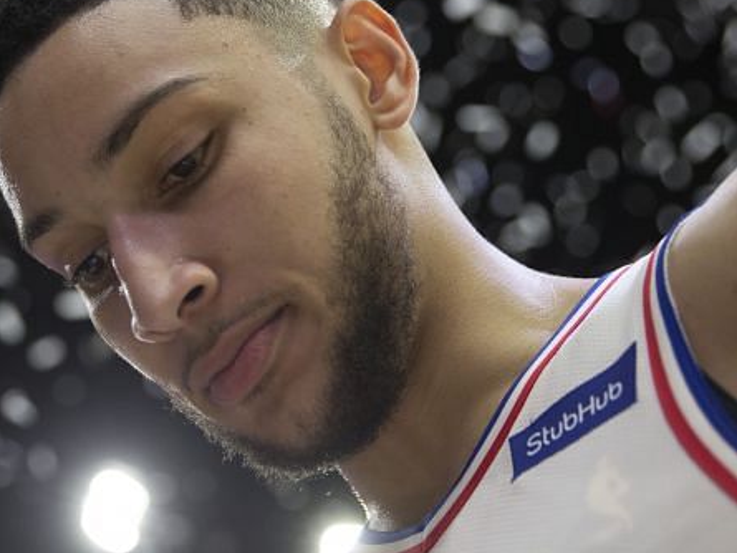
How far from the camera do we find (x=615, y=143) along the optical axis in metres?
2.86

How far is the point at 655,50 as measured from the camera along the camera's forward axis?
8.94ft

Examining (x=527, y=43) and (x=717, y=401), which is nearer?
(x=717, y=401)

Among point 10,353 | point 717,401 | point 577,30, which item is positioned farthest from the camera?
point 10,353

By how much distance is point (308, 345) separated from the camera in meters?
0.91

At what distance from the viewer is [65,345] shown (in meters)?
3.32

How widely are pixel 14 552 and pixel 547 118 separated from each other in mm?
1935

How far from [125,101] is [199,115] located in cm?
6

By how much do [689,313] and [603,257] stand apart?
227 centimetres

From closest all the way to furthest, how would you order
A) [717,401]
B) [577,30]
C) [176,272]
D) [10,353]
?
[717,401] → [176,272] → [577,30] → [10,353]

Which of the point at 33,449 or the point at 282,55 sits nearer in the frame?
the point at 282,55

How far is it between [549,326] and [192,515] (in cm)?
269

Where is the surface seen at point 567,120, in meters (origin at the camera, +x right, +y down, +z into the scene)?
(0.45, -0.35, 2.85)

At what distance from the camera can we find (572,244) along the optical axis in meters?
2.97

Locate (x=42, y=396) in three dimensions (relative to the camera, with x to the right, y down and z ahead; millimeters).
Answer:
(-892, 328, 3387)

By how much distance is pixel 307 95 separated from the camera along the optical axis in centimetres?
98

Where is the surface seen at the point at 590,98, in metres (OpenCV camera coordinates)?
(0.50, -0.40, 2.83)

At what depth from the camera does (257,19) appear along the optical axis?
1023mm

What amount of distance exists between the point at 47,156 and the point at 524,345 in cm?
39

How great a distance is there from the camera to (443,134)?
2.89 m

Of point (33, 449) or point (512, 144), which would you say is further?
point (33, 449)

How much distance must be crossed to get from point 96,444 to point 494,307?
2.62 meters

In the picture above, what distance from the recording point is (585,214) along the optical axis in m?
2.92
